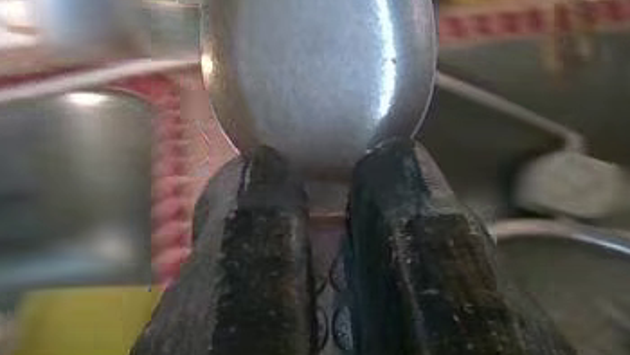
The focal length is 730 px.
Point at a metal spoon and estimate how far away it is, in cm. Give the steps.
Pixel: (319, 13)
Edges: (204, 8), (434, 21)
Size in the image = sqrt((434 - 204)^2 + (21 - 8)^2) = 230 px
Real size ≈ 3.5 cm
Distance from the camera = focal length * real size / size in the image = 730 * 3.5 / 230 = 11.1 cm
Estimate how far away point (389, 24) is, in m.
0.107
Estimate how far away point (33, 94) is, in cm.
46.7
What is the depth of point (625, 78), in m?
0.515
